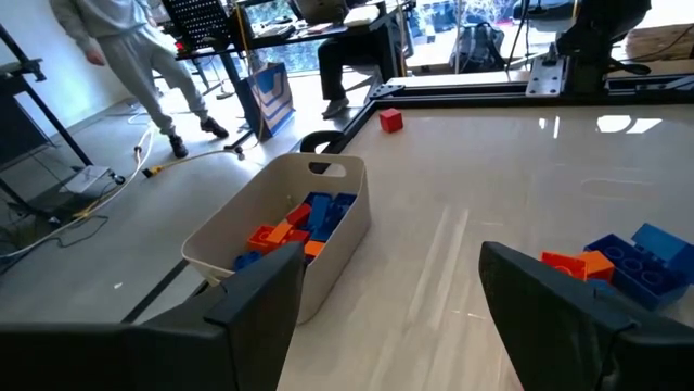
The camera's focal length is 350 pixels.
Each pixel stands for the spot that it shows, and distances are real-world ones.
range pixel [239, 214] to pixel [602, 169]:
446 mm
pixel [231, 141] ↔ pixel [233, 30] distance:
1059 mm
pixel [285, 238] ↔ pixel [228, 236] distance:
66 mm
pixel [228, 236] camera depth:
406 mm
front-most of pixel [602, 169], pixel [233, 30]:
pixel [602, 169]
